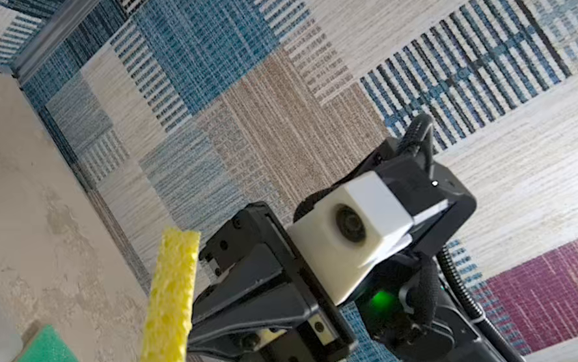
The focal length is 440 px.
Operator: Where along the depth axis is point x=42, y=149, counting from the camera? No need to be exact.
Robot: ~71 cm
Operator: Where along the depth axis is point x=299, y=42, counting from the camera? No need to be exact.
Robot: ~79 cm
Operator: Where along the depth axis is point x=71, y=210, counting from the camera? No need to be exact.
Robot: ~70 cm
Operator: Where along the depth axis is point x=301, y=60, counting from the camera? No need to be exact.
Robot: ~80 cm
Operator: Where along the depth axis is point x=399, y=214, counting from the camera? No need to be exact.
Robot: ~23 cm
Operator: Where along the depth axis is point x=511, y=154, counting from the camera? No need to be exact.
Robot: ~81 cm
